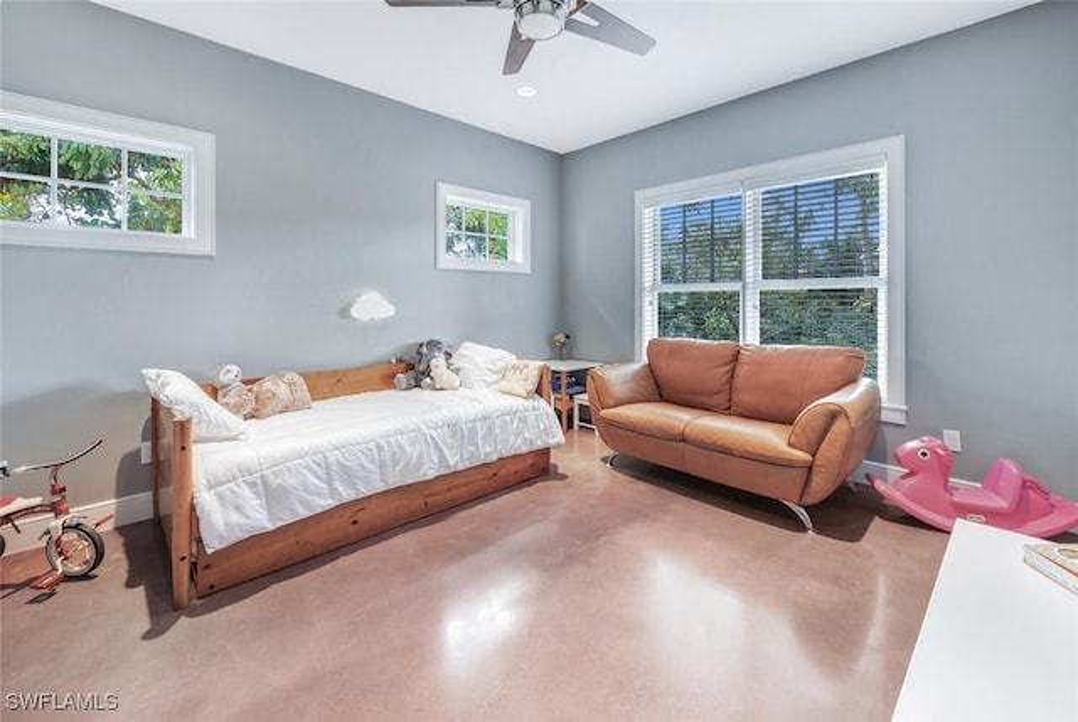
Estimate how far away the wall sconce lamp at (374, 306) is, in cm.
348.8
